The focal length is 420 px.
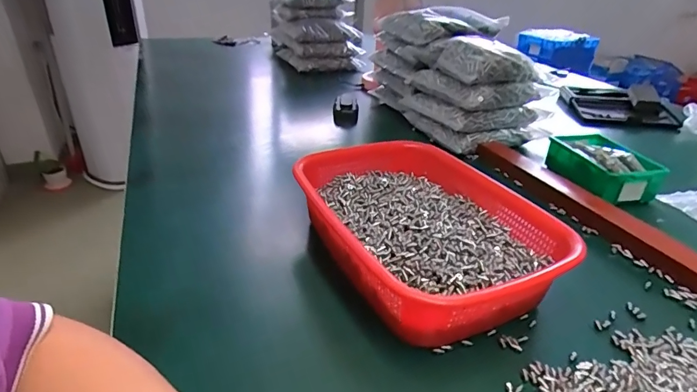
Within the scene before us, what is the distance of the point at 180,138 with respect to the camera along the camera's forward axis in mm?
970

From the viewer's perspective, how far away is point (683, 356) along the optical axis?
35.6 centimetres

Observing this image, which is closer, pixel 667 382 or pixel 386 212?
pixel 667 382

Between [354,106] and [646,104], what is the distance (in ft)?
2.187

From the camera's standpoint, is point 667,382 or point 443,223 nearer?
point 667,382

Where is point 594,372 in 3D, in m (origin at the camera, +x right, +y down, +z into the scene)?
(0.198, 0.142, 0.336)

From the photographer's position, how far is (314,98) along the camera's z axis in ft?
4.155

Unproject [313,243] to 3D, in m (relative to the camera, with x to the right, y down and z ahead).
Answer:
(-0.042, 0.058, 0.507)

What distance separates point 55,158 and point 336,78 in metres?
1.432

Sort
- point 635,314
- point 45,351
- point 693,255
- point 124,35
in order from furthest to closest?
1. point 124,35
2. point 693,255
3. point 635,314
4. point 45,351

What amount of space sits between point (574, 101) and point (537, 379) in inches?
33.58

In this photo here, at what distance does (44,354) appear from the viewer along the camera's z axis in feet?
0.832

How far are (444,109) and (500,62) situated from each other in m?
0.115

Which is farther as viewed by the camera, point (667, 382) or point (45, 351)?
point (667, 382)

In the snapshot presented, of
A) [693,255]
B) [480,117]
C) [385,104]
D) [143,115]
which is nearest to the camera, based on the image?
[693,255]

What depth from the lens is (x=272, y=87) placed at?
1.241m

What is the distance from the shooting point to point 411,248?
0.399 meters

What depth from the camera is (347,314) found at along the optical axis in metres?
0.552

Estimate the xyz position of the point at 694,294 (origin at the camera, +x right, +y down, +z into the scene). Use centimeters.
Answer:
(35.4, 10.1, 42.7)

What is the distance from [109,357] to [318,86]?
1.043 m

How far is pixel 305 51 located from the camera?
1.204 metres

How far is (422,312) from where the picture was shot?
1.054 feet

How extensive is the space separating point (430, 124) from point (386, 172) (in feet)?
0.874
